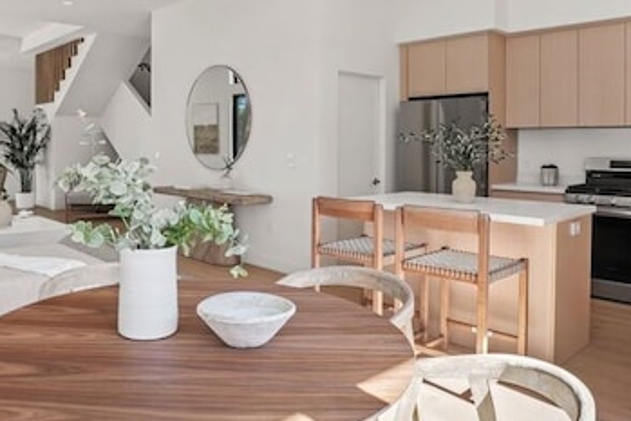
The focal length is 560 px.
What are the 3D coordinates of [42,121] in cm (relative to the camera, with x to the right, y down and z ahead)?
(-487, -157, 946)

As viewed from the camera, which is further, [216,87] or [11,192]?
[11,192]

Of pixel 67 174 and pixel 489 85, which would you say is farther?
pixel 489 85

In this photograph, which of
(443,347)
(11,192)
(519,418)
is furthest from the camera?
(11,192)

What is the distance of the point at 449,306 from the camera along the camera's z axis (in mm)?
3630

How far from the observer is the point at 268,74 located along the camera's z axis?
204 inches

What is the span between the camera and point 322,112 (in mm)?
4831

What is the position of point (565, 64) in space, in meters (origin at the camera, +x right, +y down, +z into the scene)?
(2.13, -1.28, 5.02)

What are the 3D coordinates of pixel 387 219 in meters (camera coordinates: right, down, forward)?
(0.44, 0.04, 3.62)

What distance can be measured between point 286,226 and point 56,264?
86.6 inches

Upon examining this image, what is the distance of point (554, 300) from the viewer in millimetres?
3223

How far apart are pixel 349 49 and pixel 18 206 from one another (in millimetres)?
6949

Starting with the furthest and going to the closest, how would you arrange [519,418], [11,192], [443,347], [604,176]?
1. [11,192]
2. [604,176]
3. [443,347]
4. [519,418]

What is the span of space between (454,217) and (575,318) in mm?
1224

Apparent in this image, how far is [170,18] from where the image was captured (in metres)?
6.36

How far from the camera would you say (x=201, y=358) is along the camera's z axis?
1.28m

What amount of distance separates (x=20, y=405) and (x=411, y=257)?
8.13 feet

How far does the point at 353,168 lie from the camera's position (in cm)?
535

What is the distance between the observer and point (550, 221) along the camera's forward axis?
9.88 ft

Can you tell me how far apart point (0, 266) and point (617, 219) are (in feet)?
14.5

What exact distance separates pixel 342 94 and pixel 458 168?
1672mm

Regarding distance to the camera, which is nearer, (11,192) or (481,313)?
(481,313)

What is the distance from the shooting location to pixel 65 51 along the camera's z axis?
28.7 ft
